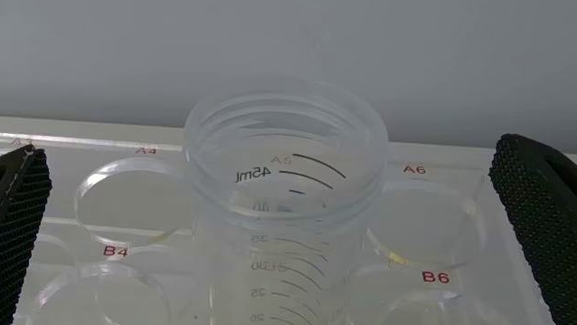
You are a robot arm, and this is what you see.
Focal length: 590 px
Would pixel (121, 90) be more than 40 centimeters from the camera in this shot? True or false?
False
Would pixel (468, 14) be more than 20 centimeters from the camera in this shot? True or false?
True
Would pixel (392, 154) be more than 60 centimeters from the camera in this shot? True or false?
False
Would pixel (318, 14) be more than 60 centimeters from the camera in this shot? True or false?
False
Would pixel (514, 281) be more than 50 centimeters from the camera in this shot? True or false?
False
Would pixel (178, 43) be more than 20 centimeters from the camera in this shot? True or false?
True
